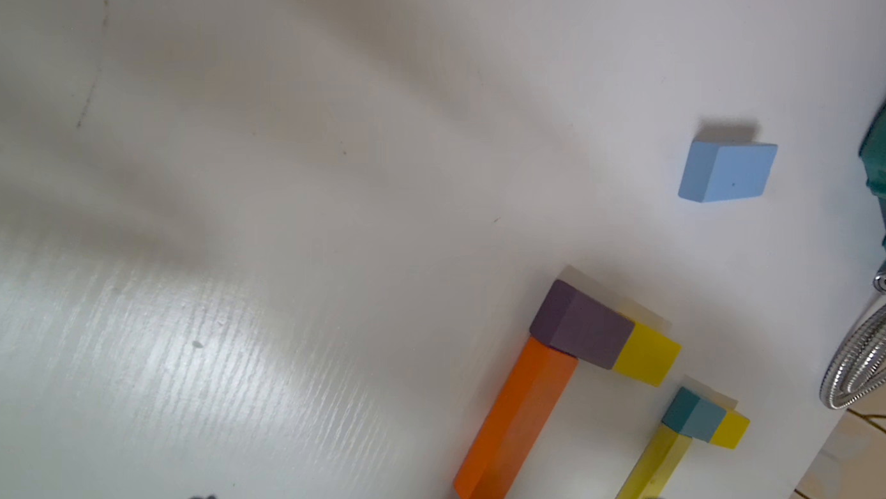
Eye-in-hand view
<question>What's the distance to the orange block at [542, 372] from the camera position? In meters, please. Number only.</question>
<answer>0.214</answer>
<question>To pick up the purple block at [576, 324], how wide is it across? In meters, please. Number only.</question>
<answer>0.029</answer>
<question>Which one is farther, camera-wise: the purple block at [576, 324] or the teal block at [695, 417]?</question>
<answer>teal block</answer>
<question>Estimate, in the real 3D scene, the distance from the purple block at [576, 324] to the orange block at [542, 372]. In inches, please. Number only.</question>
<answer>1.1</answer>
